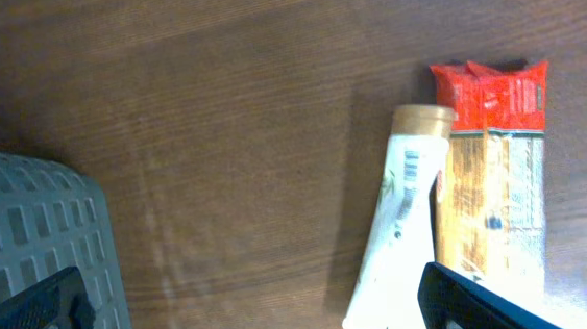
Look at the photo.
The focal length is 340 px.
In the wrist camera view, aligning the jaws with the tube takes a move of 119 millimeters right and 188 millimeters down.
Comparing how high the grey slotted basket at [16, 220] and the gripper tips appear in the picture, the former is higher.
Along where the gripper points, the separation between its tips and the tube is 145 millimeters.
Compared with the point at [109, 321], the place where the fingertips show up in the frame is higher.
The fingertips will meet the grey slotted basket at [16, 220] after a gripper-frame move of 155 millimeters left, 56 millimeters down and 109 millimeters forward.
